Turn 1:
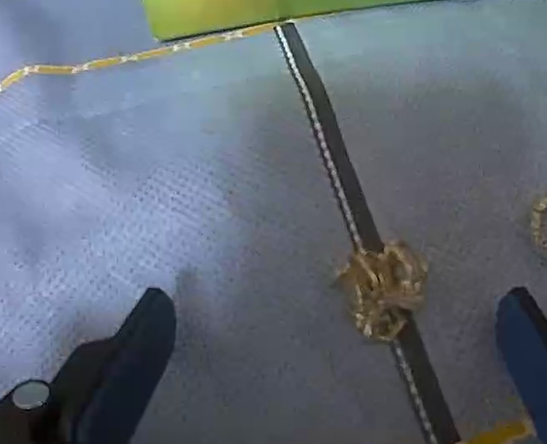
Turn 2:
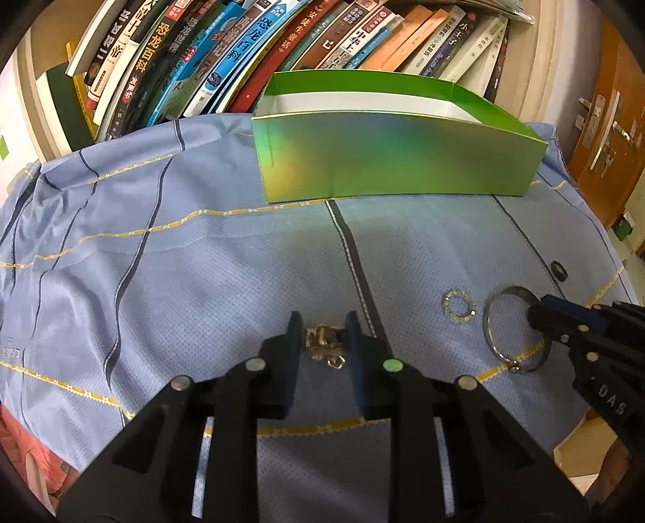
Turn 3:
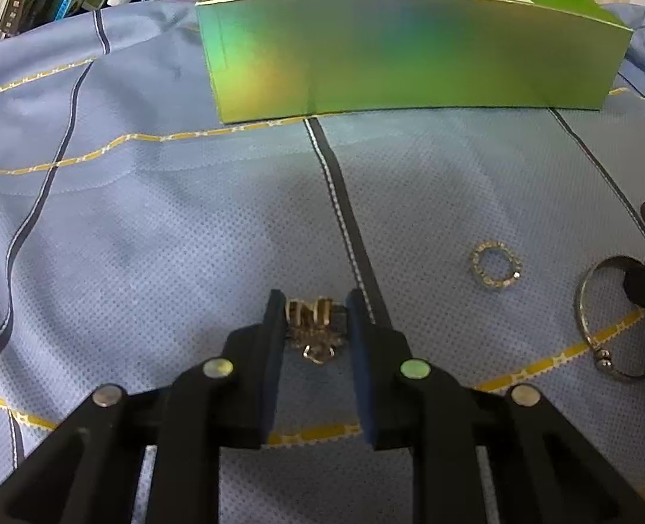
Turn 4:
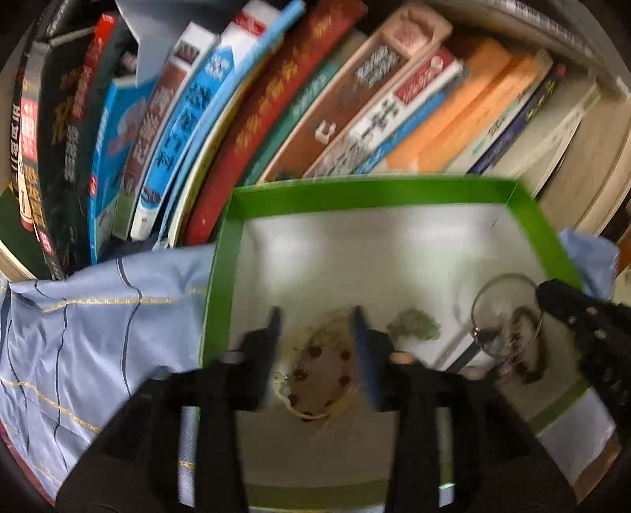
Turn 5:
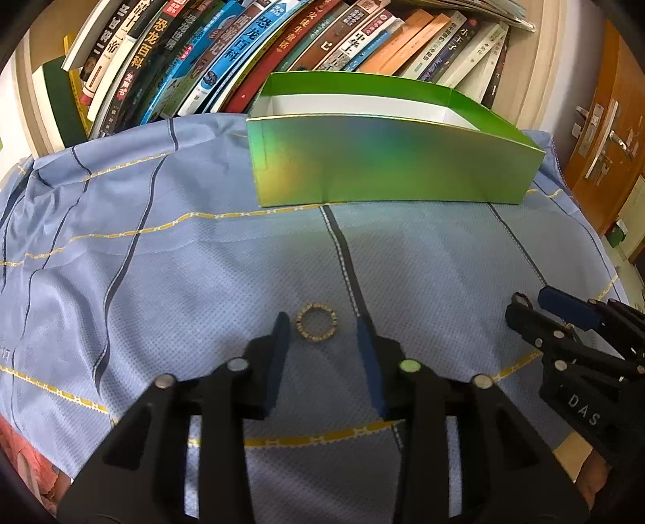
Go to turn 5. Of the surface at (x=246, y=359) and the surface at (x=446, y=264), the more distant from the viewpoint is the surface at (x=446, y=264).
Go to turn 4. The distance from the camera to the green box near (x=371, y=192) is 18.5 centimeters.
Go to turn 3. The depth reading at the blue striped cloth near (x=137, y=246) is 14.6 centimeters.
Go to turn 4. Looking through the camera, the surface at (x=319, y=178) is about 18.2 centimeters away.
